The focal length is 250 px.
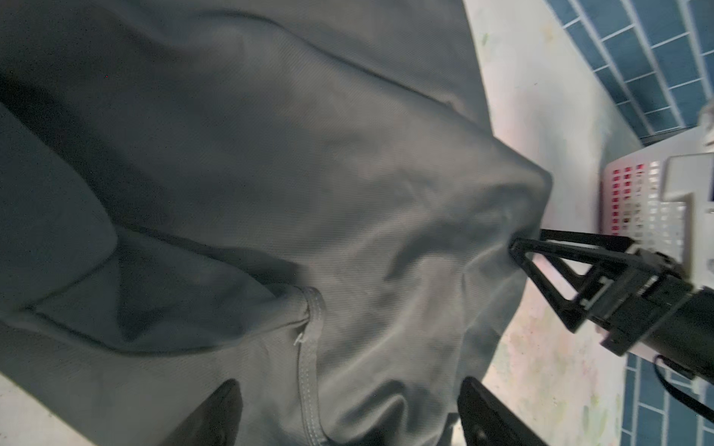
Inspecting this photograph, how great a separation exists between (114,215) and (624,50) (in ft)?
2.242

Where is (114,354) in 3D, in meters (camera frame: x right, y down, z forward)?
(-0.110, 0.055, 0.107)

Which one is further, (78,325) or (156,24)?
(156,24)

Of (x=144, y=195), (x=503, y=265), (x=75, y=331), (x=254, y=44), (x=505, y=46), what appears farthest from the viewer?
(x=505, y=46)

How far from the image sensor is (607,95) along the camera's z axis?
0.482 m

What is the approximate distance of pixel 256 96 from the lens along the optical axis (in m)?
0.156

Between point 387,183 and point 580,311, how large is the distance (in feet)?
0.556

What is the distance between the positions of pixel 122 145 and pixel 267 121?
0.238 feet

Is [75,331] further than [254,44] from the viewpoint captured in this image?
No

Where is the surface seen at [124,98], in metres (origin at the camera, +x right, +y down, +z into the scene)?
(-0.112, -0.056, 0.122)

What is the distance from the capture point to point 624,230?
0.422 meters

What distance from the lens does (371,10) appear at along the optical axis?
0.670 ft

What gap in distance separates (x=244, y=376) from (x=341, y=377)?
2.67 inches

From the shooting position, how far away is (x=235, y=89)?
0.490ft

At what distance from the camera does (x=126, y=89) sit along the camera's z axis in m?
0.123

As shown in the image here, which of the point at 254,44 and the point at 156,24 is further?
the point at 254,44

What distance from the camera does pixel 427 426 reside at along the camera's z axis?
205 millimetres

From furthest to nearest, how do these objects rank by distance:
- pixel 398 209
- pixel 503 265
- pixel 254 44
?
pixel 503 265 → pixel 398 209 → pixel 254 44

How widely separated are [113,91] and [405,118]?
0.182 m

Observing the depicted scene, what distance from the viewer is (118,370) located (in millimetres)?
113

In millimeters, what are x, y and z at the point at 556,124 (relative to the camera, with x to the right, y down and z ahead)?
(276, -126, 375)

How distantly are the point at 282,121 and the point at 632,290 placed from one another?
25.8cm

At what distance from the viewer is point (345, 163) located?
0.186 meters
